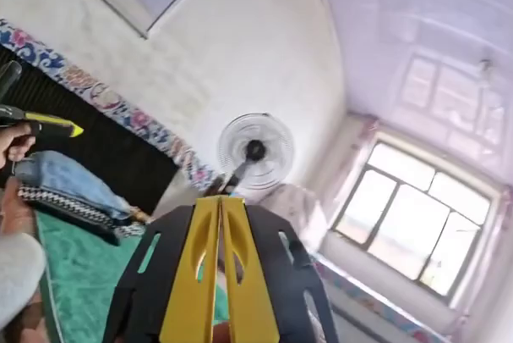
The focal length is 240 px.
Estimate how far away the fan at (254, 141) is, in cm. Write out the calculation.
Real span: about 67.9 cm
Edge pixels: (252, 114), (259, 189)
Apparent span = sqrt((259 - 252)^2 + (189 - 114)^2) = 75 px
Depth = focal length * real span / apparent span = 240 * 67.9 / 75 = 217.3 cm
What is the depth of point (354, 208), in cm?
449.3
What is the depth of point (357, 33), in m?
2.979
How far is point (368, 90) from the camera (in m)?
3.953
